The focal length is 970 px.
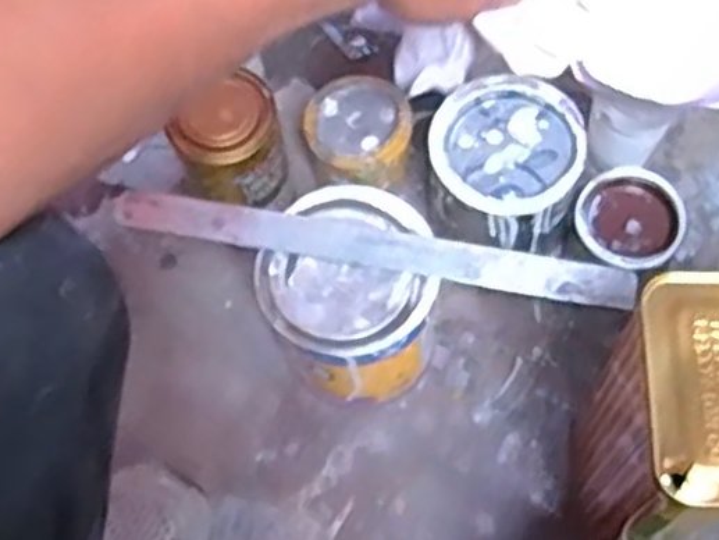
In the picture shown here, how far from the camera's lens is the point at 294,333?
55.0 cm

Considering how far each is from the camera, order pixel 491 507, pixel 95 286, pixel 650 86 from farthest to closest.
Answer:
1. pixel 491 507
2. pixel 650 86
3. pixel 95 286

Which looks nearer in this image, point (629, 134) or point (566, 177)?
point (566, 177)

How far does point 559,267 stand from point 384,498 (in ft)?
0.681

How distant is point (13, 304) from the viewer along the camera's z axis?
0.287 meters

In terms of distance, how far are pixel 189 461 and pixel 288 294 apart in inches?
7.27

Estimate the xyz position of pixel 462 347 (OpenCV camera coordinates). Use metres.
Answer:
(0.073, 0.055, 0.688)

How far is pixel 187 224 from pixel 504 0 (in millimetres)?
230

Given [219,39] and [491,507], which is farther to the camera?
[491,507]

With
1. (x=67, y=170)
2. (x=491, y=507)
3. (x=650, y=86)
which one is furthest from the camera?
(x=491, y=507)

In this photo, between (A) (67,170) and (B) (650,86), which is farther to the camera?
(B) (650,86)

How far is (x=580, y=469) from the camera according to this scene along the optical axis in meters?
0.650

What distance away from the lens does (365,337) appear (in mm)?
551

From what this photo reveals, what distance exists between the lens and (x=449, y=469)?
0.659 metres

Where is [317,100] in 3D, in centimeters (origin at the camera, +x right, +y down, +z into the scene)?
(-3.0, -12.1, 69.6)

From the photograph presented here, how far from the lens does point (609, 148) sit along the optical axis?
68.6 centimetres

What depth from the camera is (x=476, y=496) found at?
65.2cm

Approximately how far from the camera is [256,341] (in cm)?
70.3

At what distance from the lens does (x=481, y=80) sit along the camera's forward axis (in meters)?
0.640

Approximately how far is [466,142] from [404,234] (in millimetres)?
94

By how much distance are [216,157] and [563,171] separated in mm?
220

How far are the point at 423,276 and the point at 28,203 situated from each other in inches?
12.11

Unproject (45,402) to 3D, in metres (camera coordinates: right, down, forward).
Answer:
(-0.097, 0.041, 0.301)
